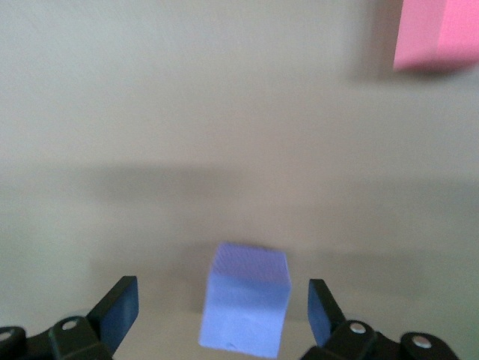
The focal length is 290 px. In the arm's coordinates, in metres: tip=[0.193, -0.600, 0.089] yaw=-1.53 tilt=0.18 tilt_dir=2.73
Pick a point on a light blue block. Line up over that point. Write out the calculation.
Light blue block: at (248, 290)
Going straight down, the gripper lands at: (238, 226)
Offset right in the picture ≈ 0.012 m
Offset up in the picture ≈ -0.023 m
Picture right, in the arm's axes = (cos(yaw), sin(yaw)) = (cos(-1.53), sin(-1.53)) = (0.041, -0.999)
Picture up, in the arm's axes = (-sin(yaw), cos(yaw)) = (0.999, 0.041)
Move = offset right · picture right + offset up · picture up = 0.012 · (0.041, -0.999) + (-0.023) · (0.999, 0.041) = (-0.022, -0.013) m
Goal = tip + move = (0.193, -0.600) + (-0.022, -0.013) = (0.171, -0.613) m
Distance to move = √((-0.022)² + (-0.013)²) = 0.026 m
Lined up to begin with (within 0.02 m)? 0.026 ≥ 0.02, so no
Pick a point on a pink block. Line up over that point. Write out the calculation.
Pink block: at (438, 37)
Going straight down, the gripper lands at: (238, 226)
Offset right in the picture ≈ 0.117 m
Offset up in the picture ≈ 0.136 m
Picture right, in the arm's axes = (cos(yaw), sin(yaw)) = (cos(-1.53), sin(-1.53)) = (0.041, -0.999)
Picture up, in the arm's axes = (-sin(yaw), cos(yaw)) = (0.999, 0.041)
Move = offset right · picture right + offset up · picture up = 0.117 · (0.041, -0.999) + 0.136 · (0.999, 0.041) = (0.141, -0.111) m
Goal = tip + move = (0.193, -0.600) + (0.141, -0.111) = (0.334, -0.711) m
Distance to move = √(0.141² + (-0.111)²) = 0.179 m
Lined up to begin with (within 0.02 m)? 0.179 ≥ 0.02, so no
